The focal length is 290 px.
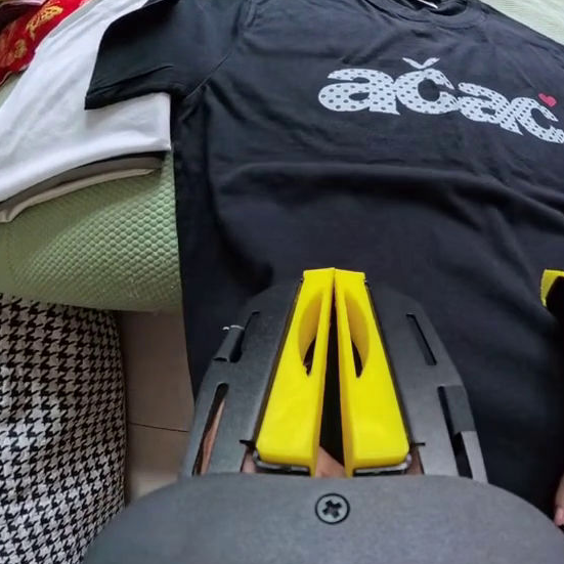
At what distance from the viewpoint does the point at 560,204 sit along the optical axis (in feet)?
0.55

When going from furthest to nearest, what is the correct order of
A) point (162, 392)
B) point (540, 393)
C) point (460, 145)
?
point (162, 392), point (460, 145), point (540, 393)

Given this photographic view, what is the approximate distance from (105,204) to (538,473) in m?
0.41

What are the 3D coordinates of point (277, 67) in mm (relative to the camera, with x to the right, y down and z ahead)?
(-13, -211, 241)

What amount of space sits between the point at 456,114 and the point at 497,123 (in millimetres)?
47

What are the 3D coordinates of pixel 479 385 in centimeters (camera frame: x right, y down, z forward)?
(12.4, 6.7, 14.7)

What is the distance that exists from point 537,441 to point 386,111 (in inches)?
11.50

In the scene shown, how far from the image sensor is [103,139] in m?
0.21

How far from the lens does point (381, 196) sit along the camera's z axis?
0.638 feet

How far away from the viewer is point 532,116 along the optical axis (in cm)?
19.7

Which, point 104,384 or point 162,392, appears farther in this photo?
point 162,392

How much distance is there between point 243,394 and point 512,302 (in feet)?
0.62

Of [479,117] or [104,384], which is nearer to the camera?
[479,117]

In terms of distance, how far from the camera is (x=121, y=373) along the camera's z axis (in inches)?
23.29

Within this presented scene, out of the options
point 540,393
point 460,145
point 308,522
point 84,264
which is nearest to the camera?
point 308,522

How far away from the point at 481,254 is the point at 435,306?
0.185 feet

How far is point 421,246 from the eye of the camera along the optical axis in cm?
18.1

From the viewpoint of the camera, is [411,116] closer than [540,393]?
No

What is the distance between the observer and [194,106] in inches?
9.14

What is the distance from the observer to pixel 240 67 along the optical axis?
243mm

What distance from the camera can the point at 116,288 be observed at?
253 mm

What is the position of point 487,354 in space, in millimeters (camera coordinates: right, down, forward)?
(134, 48, 152)

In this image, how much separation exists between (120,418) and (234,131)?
0.64 meters
